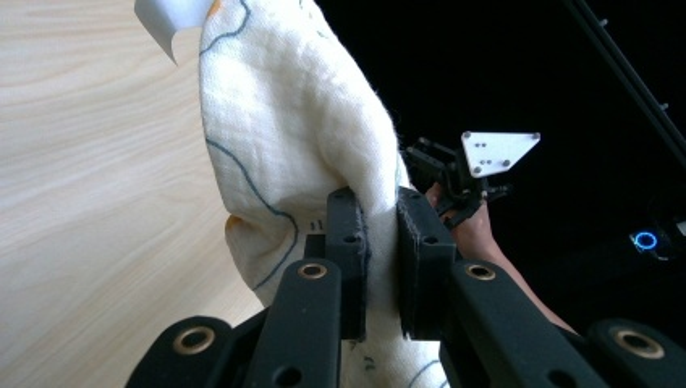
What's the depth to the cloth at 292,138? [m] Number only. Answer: 0.103
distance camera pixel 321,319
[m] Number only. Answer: 0.058
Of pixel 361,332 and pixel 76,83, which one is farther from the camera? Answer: pixel 76,83
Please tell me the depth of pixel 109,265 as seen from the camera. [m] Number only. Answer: 0.218
